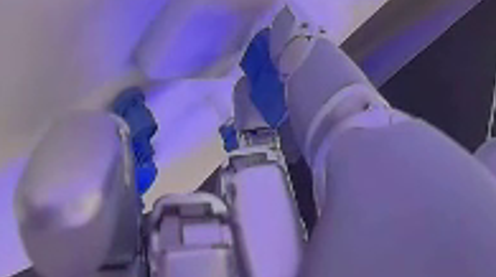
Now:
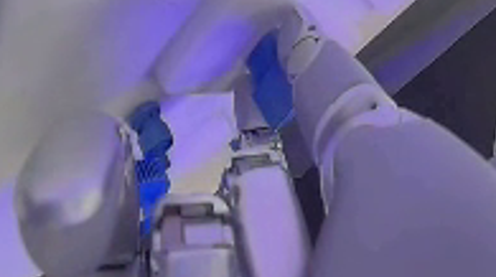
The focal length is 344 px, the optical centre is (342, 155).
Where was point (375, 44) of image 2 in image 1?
[367, 27]
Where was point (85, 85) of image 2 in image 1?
[63, 71]
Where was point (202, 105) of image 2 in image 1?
[188, 92]
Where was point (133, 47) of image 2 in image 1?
[112, 31]
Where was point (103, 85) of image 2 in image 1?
[82, 71]
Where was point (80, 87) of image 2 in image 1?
[58, 74]
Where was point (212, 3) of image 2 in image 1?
out of view
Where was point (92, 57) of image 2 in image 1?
[69, 42]
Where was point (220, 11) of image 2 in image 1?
out of view
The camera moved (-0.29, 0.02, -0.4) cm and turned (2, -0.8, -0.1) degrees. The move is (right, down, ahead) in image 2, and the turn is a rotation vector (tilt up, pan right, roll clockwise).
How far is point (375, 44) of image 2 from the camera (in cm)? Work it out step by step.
Same point in image 1: (367, 27)
Lens distortion: too large to triangulate
Depth by eye ≈ 25.8 cm
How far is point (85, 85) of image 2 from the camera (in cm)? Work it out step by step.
Same point in image 1: (63, 71)
Lens distortion: too large to triangulate
Depth by eye ≈ 8.7 cm
